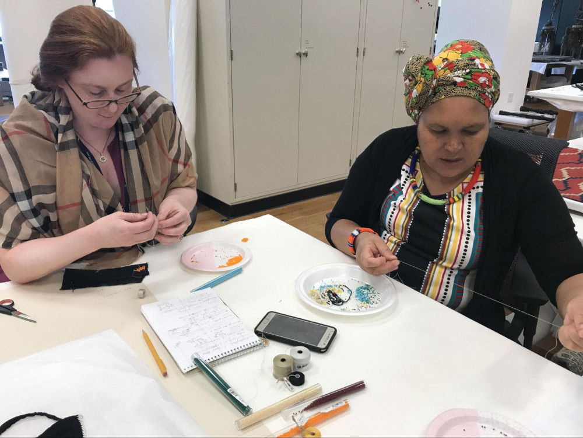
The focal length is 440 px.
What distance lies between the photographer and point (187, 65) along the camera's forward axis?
119 inches

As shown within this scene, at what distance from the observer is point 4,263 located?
1055 millimetres

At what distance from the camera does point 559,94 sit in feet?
11.2

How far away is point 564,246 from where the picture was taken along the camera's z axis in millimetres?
1064

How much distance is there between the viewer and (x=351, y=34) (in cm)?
345

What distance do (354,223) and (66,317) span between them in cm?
83

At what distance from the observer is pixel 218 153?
3.22 m

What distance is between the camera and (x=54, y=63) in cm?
111

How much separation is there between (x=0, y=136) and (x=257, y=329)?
2.58 ft

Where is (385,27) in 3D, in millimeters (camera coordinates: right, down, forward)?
(775, -1577, 3637)

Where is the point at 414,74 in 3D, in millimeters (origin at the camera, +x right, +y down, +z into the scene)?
(318, -372, 1140)

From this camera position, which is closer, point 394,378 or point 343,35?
point 394,378

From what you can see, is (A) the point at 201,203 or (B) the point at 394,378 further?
(A) the point at 201,203

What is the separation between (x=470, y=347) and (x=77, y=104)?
3.63ft

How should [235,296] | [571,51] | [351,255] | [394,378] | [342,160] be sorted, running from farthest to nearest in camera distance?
1. [571,51]
2. [342,160]
3. [351,255]
4. [235,296]
5. [394,378]

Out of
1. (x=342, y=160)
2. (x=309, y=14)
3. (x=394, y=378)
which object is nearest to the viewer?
(x=394, y=378)

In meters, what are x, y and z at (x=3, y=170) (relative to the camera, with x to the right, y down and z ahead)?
(-0.68, -0.12, 1.05)

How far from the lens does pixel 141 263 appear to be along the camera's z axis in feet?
3.93

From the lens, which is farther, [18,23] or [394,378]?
[18,23]

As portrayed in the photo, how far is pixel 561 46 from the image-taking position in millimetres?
6734

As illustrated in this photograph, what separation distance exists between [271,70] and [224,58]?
37 centimetres

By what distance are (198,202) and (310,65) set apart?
4.56 ft

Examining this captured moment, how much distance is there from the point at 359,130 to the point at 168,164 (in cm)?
265
